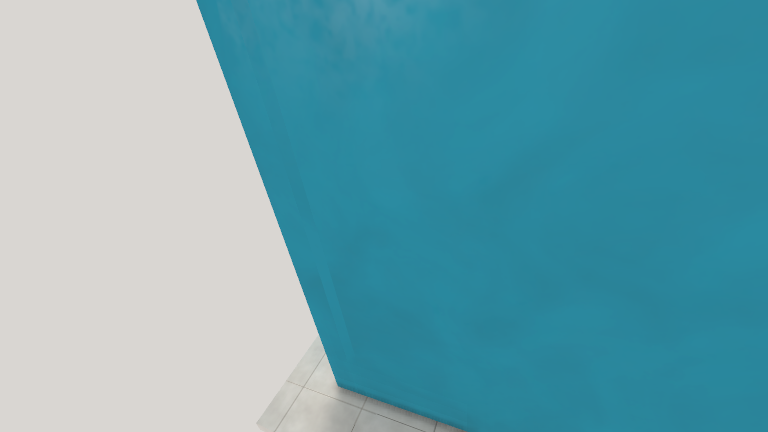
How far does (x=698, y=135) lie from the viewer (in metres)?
0.495

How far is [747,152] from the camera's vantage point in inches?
18.98

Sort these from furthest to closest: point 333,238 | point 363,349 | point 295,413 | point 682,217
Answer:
point 295,413, point 363,349, point 333,238, point 682,217

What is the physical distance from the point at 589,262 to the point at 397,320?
1.870 feet

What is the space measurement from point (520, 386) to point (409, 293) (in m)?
0.427

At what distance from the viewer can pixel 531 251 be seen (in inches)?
27.91

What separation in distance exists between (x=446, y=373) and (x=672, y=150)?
0.863m

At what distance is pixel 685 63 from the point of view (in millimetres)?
460

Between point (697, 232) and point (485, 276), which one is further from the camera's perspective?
point (485, 276)

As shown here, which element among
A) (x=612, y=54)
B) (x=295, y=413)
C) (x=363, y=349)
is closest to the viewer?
(x=612, y=54)

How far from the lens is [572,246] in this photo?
665mm

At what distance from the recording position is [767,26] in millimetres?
413

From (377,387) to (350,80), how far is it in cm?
114.6

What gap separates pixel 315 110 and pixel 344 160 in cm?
13.2

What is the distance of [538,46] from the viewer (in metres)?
0.518

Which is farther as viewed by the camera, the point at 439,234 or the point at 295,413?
the point at 295,413

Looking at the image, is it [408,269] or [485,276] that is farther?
[408,269]

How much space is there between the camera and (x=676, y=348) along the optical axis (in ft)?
2.257

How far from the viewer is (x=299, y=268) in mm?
1089

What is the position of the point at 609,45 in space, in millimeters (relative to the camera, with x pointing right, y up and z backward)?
(337, 255, -483)

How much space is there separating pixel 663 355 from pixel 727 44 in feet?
2.039

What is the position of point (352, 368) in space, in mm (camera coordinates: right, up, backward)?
(-126, -610, -1291)

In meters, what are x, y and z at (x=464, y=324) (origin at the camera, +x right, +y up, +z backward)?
(0.226, -0.305, -0.908)
